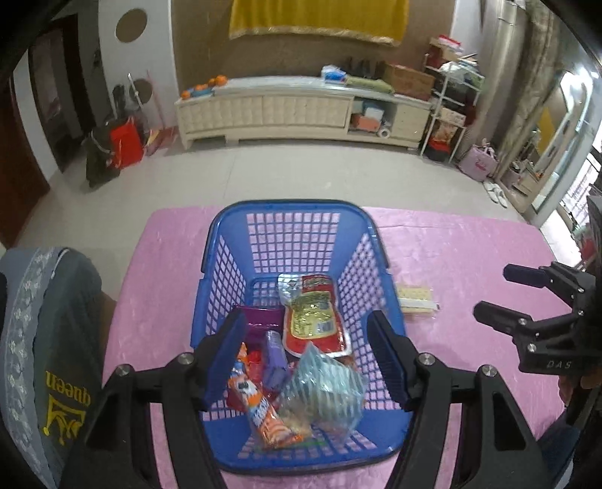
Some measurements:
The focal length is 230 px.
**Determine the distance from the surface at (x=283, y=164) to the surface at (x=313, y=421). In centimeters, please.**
127.4

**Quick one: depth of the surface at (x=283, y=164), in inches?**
49.2

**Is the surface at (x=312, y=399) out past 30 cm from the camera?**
No

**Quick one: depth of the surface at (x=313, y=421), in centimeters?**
16.8

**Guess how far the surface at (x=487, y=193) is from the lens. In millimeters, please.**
1340

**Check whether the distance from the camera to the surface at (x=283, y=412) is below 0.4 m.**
Yes

